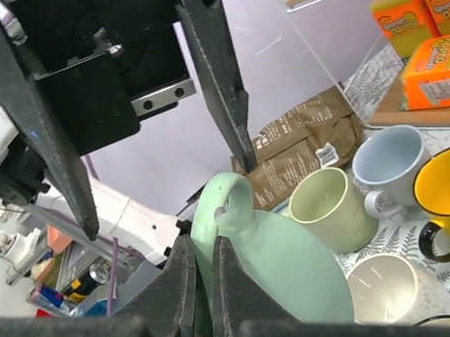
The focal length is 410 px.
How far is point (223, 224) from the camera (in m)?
0.148
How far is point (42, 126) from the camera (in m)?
0.174
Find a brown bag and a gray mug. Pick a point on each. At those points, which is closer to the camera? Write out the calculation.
Brown bag: at (325, 121), depth ~ 69.0 cm
Gray mug: at (389, 160), depth ~ 49.1 cm
Comparison: 49.1 < 69.0
Answer: gray mug
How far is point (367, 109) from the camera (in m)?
0.686
